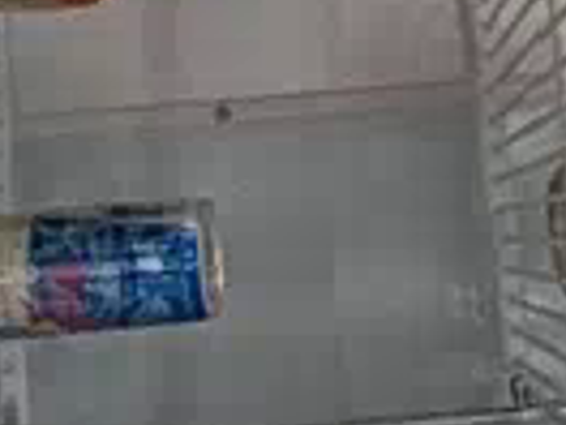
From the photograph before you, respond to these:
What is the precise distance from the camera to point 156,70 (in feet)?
1.78

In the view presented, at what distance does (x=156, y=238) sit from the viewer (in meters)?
0.37

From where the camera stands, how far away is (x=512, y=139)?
1.589ft

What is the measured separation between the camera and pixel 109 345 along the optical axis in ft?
1.78

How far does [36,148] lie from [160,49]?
0.09m

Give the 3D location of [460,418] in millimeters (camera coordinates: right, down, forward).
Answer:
(96, 110, 498)

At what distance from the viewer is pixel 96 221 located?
38.3 cm

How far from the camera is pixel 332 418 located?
530 millimetres

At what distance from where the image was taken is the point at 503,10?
0.51m

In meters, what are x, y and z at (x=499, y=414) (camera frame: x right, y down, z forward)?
(0.117, 0.109, 0.499)

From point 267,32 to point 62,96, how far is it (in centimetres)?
12.4

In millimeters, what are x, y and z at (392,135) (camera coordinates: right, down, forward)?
(63, -45, 531)

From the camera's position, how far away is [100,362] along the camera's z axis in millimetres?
543

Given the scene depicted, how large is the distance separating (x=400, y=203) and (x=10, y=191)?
8.77 inches

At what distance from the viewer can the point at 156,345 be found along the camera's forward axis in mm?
541
